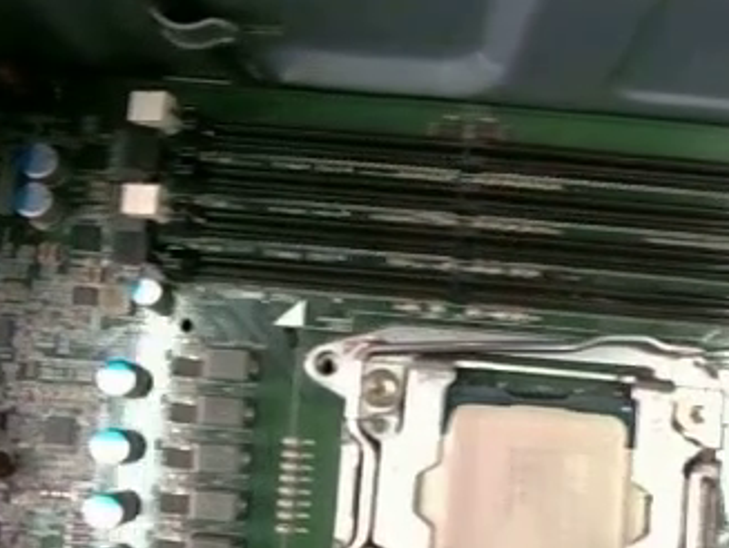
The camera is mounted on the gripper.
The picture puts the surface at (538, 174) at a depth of 20.3 centimeters.
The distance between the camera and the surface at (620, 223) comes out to 20.0 centimeters.
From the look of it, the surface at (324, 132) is 20.4 centimeters from the camera.
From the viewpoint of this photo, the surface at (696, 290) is 19.9 centimeters away.
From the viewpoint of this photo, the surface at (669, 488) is 18.5 centimeters away.
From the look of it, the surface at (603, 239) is 20.0 centimeters from the camera.
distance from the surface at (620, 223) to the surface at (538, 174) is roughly 2.2 centimeters
